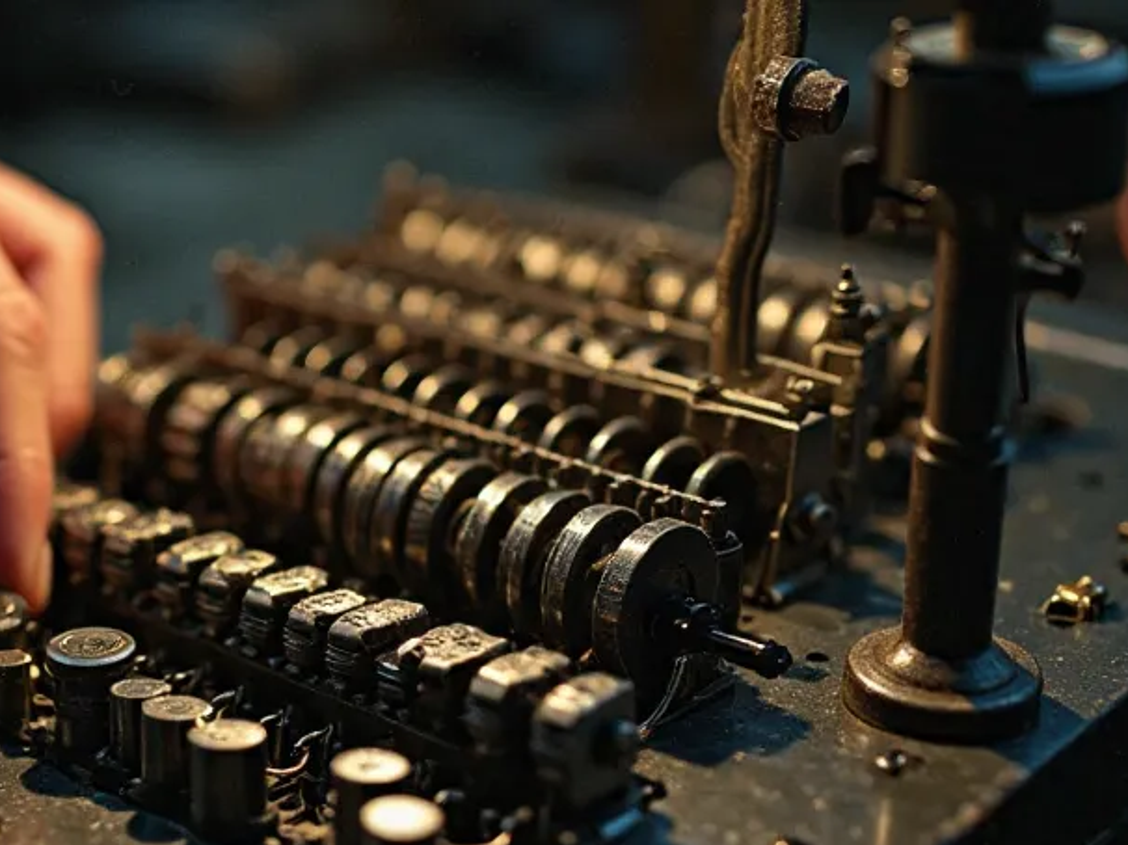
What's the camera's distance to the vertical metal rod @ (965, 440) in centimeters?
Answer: 46.3
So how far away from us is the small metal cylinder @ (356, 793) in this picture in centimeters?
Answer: 44.7
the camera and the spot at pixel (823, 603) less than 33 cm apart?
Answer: No.
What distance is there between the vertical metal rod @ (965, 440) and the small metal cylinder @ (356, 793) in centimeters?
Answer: 10.8
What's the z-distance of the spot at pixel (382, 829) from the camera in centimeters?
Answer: 43.4
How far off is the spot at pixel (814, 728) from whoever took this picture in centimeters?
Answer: 48.2
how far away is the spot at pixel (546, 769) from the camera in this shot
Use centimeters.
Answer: 44.8
